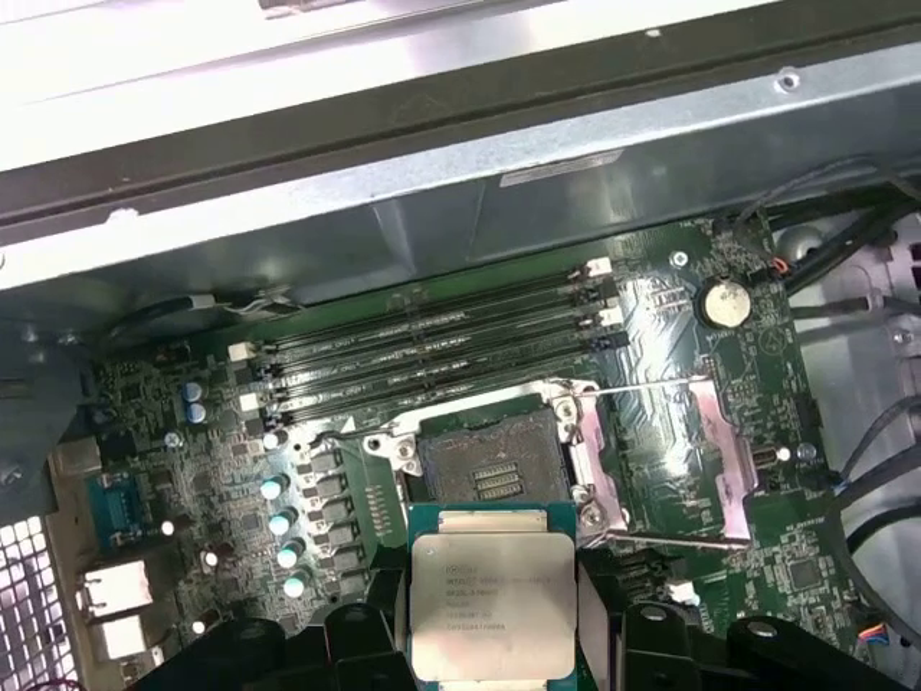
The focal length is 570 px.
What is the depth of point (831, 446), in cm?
26.2
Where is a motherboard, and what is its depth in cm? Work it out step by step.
Pixel: (619, 375)
Edges: (178, 557), (819, 428)
Size in pixels = sqrt((819 - 178)^2 + (557 - 428)^2) = 654 px
Actual size ≈ 28.4 cm
Distance from the camera = focal length * actual size / size in pixels = 570 * 28.4 / 654 = 24.8 cm
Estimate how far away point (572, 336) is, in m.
0.245
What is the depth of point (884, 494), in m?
0.263
